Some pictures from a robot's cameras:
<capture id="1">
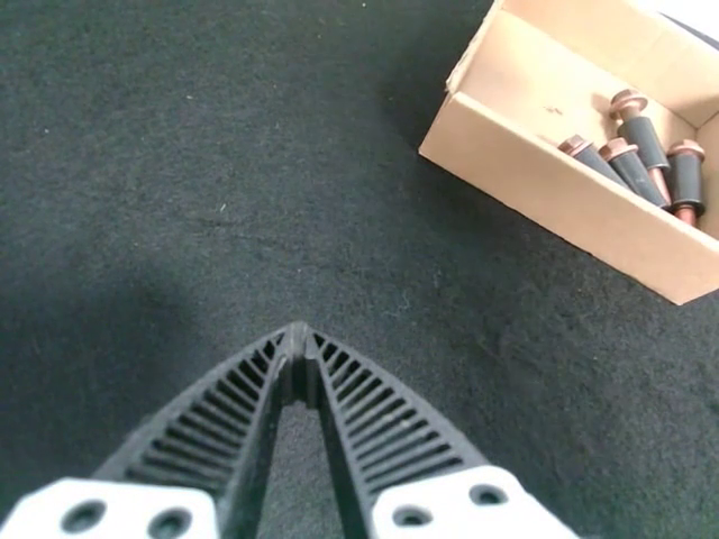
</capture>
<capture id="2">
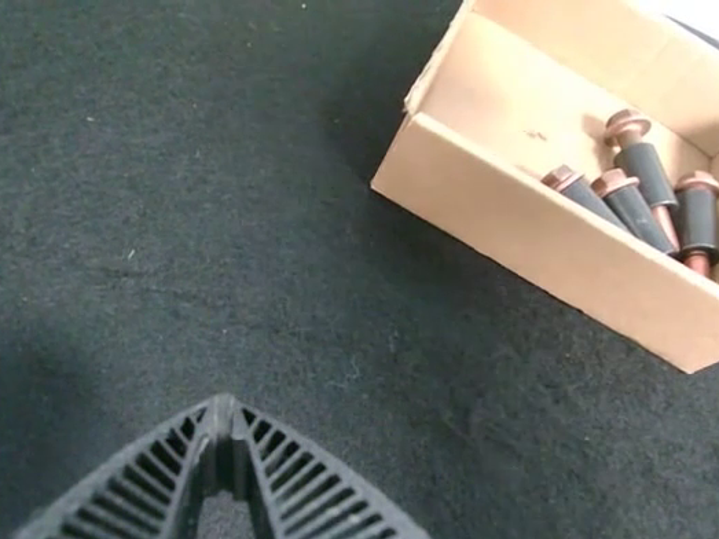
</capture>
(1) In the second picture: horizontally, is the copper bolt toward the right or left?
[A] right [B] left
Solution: A
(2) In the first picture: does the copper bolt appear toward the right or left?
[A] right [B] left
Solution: A
